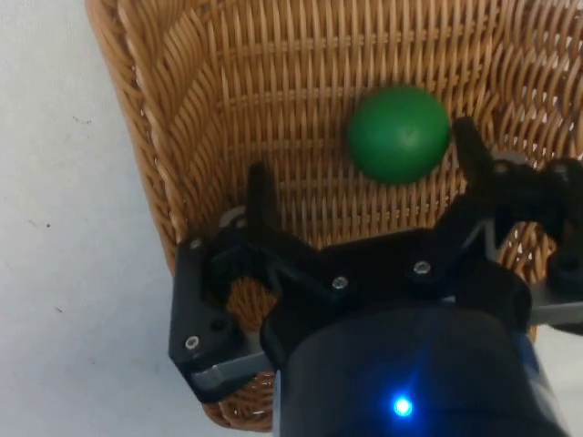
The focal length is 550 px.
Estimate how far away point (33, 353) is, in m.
0.376
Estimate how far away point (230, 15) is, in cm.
23.6
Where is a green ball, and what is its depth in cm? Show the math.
Position in the image: (399, 127)
Edges: (398, 86), (398, 183)
Size in the image = 183 - 86 = 97 px
Physical size ≈ 4.3 cm
Distance from the camera = focal length × physical size / size in the image = 550 × 4.3 / 97 = 24.4 cm
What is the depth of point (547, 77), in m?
0.241
